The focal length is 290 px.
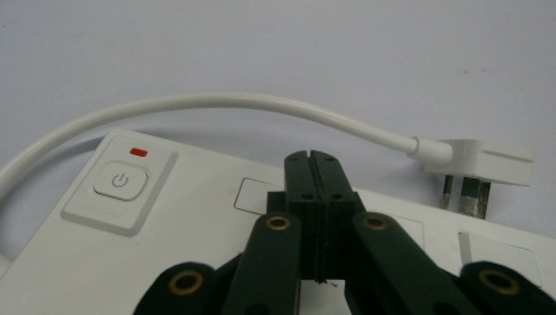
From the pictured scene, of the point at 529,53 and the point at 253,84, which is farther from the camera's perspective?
the point at 529,53

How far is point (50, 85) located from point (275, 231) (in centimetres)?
17.4

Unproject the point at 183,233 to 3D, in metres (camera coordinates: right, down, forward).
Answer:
(-0.034, 0.027, 0.105)

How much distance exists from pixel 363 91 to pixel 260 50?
75 millimetres

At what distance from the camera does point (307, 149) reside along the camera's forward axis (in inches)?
6.35

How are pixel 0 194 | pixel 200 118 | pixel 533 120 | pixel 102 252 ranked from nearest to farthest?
pixel 102 252
pixel 0 194
pixel 200 118
pixel 533 120

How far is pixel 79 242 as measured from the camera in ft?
0.326

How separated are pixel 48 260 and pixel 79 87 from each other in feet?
0.370

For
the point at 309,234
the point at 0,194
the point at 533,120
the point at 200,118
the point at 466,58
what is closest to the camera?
the point at 309,234

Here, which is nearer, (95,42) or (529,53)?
(95,42)

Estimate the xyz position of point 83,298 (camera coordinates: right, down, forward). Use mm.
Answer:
(-61, 44, 91)

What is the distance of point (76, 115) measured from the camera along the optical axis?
15.9 cm

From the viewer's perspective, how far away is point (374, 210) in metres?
0.117

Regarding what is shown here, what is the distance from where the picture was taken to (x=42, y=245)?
9.8 cm

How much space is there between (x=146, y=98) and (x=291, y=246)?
14.4cm

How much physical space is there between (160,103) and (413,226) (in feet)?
0.403

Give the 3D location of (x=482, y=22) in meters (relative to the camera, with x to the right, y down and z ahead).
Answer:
(0.178, -0.118, 0.254)

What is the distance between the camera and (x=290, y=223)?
71 mm

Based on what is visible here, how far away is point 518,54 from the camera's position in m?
0.233

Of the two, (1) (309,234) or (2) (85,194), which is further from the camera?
(2) (85,194)

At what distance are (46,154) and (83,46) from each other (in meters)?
0.084

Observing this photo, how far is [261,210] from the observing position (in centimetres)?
11.2

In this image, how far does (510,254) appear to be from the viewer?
0.367 ft
